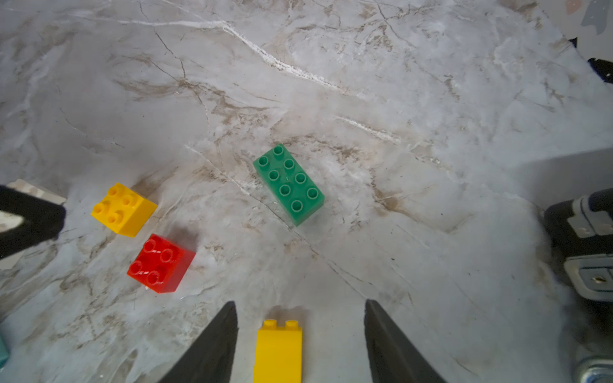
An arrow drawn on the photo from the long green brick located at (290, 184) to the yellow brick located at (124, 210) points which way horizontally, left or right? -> left
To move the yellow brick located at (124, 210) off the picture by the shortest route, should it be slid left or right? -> left
